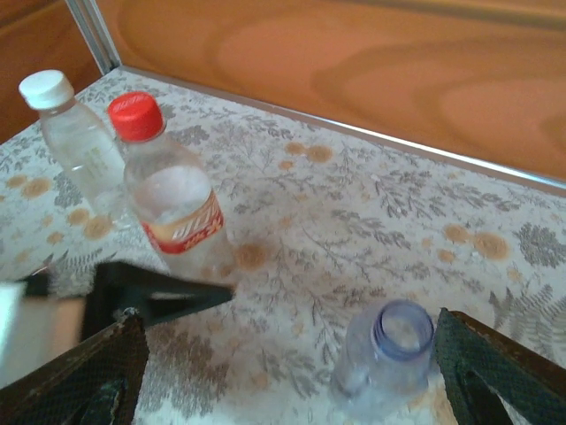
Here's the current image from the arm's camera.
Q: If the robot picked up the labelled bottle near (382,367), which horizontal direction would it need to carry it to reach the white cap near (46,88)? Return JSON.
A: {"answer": "left"}
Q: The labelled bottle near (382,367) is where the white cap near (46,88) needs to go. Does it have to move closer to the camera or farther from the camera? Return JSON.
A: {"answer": "closer"}
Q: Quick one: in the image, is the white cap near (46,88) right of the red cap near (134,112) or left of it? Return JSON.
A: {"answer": "left"}
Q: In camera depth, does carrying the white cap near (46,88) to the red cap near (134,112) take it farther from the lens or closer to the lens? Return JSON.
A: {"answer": "closer"}
